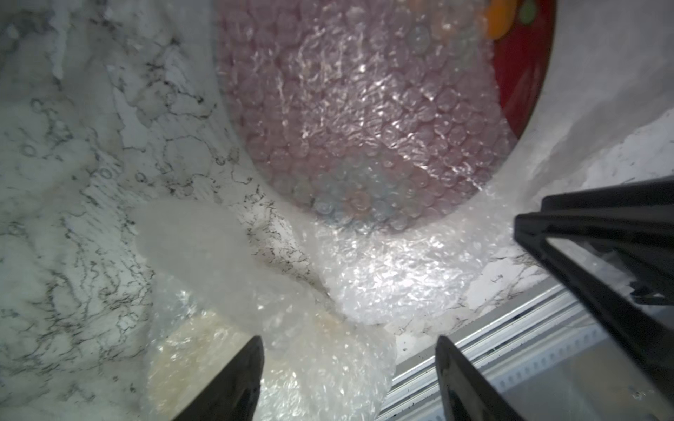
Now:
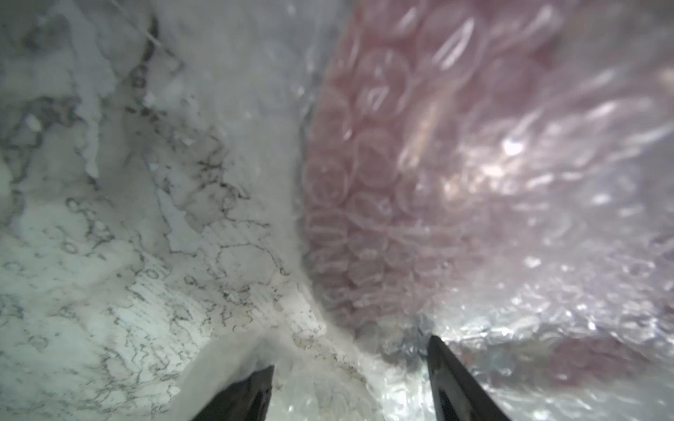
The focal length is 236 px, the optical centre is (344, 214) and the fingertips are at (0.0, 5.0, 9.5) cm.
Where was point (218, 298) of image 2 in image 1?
[165, 195]
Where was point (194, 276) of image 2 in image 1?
[144, 173]
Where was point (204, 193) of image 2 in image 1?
[151, 90]
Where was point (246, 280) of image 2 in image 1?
[189, 172]
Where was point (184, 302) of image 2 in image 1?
[135, 203]
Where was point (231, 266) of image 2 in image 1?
[176, 159]
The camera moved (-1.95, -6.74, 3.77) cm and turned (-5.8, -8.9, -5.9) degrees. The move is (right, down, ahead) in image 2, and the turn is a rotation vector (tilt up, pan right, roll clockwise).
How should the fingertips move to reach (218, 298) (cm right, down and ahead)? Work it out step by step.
In image 1: (165, 195)
Lens distortion: small
Without the rotation = (165, 195) rotated by (5.8, 8.9, 5.9) degrees = (218, 159)
Parallax in y = 159 - 298 = -139 px
Pixels from centre = 159 - 214 = -55 px
Depth = (focal length * move down - pixels from centre * move ahead) / parallax = (236 * (-6.74) - (-55) * 3.77) / (-139) = (-1590.64 - (-207.35)) / (-139) = -1383.29 / (-139) = 10.0 cm
Right of the camera ~ -5.3 cm
Down from the camera ~ 3.3 cm
From the fingertips = (right, down, depth) - fingertips = (-5.3, 3.3, 10.0) - (0.0, 5.0, 9.5) = (-5.3, -1.7, 0.5) cm
Between the fingers? no
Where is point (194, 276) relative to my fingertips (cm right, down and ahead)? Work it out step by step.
In image 1: (144, 173)
Lens distortion: small
Without the rotation = (144, 173) rotated by (5.8, 8.9, 5.9) degrees = (202, 137)
Parallax in y = 137 - 276 = -139 px
Pixels from centre = 137 - 214 = -77 px
Depth = (focal length * move down - pixels from centre * move ahead) / parallax = (236 * (-6.74) - (-77) * 3.77) / (-139) = (-1590.64 - (-290.29)) / (-139) = -1300.35 / (-139) = 9.4 cm
Right of the camera ~ -6.0 cm
Down from the camera ~ 2.3 cm
From the fingertips = (right, down, depth) - fingertips = (-6.0, 2.3, 9.4) - (0.0, 5.0, 9.5) = (-6.0, -2.7, -0.1) cm
Between the fingers? no
